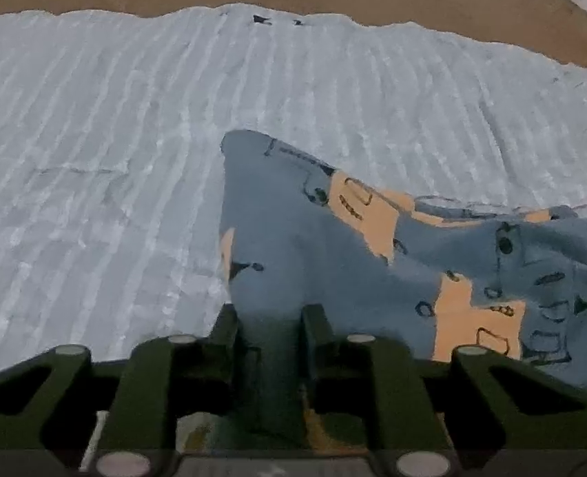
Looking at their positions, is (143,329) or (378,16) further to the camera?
(378,16)

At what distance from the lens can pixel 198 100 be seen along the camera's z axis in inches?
14.09

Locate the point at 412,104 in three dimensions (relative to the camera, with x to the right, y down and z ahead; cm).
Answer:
(9.5, -10.5, 38.7)

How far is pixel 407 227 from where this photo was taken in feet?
0.77

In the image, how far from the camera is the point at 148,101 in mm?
350

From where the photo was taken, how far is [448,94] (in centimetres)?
40.7

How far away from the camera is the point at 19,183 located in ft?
0.89

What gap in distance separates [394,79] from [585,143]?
17.3 centimetres

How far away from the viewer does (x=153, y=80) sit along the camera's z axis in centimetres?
37.3

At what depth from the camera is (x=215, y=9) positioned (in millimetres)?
520

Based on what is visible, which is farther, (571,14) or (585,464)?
(571,14)

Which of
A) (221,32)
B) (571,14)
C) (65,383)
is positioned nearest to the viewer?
(65,383)

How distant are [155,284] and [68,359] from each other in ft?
0.44

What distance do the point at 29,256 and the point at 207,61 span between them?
245 millimetres

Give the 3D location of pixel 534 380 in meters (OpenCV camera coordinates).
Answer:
(0.046, 0.027, 0.087)

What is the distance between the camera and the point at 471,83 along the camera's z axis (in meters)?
0.42

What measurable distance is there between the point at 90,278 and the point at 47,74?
23.4 cm

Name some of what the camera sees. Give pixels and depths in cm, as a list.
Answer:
- light blue bed cover [28,198]: 26.1 cm
